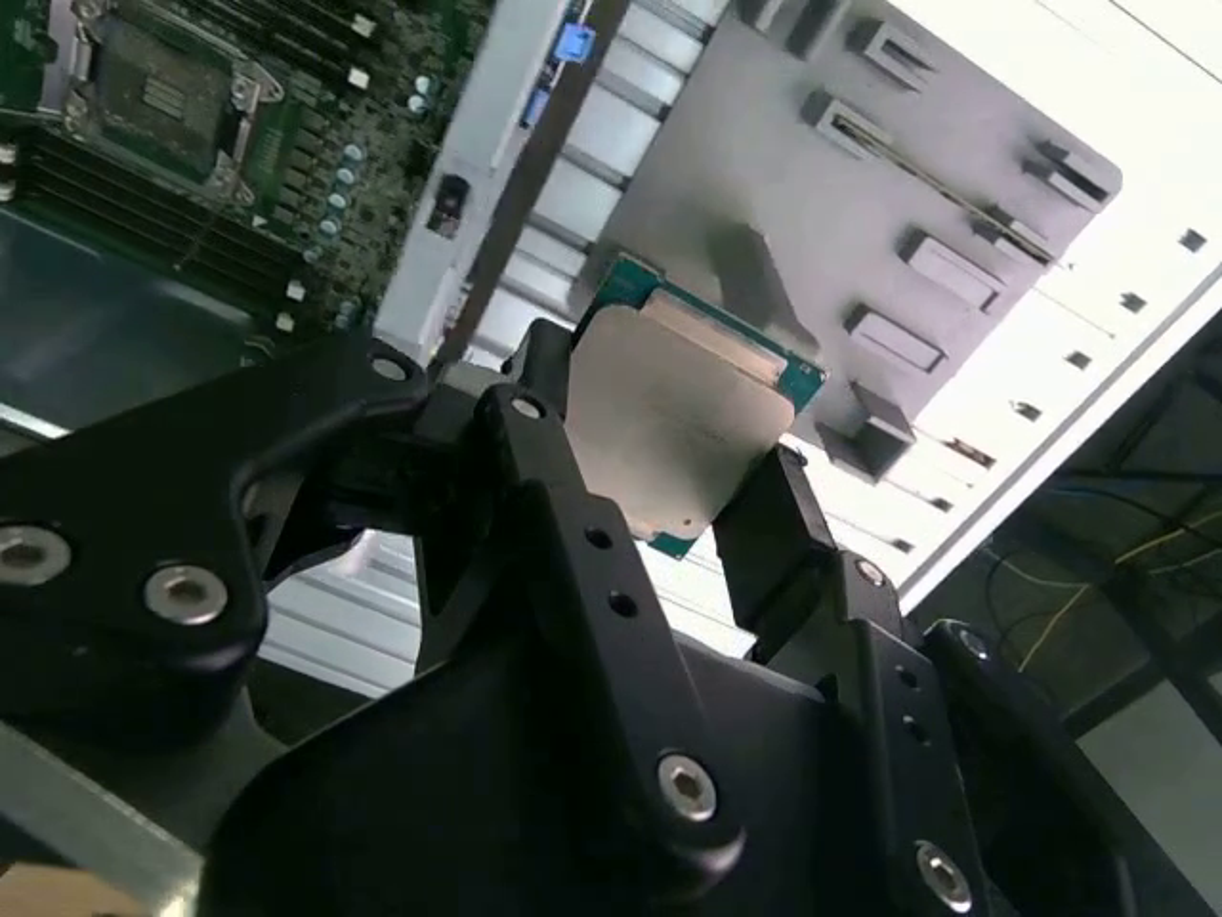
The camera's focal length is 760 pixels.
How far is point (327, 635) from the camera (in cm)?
57.8
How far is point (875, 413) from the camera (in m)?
0.418
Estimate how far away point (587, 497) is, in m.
0.092
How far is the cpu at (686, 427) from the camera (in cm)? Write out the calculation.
True size ≈ 4.1 cm
Edge pixels: (569, 359), (752, 465)
Apparent size = √((752 − 569)² + (465 − 359)²) = 211 px
Depth = focal length × true size ÷ apparent size = 760 × 4.1 ÷ 211 = 14.8 cm
